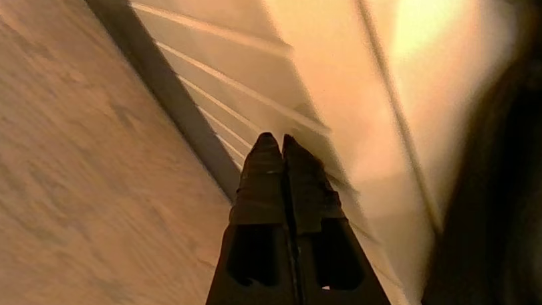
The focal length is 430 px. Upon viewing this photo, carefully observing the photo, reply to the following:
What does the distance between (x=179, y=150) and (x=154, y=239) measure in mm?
136

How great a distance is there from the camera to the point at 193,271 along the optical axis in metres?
0.651

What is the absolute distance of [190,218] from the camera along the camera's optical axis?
0.617 meters

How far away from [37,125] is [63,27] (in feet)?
0.369

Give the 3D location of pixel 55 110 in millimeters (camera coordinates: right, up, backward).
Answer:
(-246, 48, -478)

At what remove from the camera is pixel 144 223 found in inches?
22.94

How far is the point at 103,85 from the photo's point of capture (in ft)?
1.635

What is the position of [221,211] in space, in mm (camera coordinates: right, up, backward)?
(-74, -88, -641)

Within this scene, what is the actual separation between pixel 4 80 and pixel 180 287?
1.243 ft

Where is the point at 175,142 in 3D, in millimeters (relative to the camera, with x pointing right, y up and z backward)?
(-127, 13, -567)

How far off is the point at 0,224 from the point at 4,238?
1.9 centimetres

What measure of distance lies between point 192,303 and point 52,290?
0.708 ft

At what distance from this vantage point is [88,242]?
549 millimetres

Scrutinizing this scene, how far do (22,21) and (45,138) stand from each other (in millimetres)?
127

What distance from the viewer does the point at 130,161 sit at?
0.544 meters

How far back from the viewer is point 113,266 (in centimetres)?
58.0

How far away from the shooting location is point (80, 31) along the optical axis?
1.536 ft

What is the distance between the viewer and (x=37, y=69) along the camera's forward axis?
45.7 centimetres
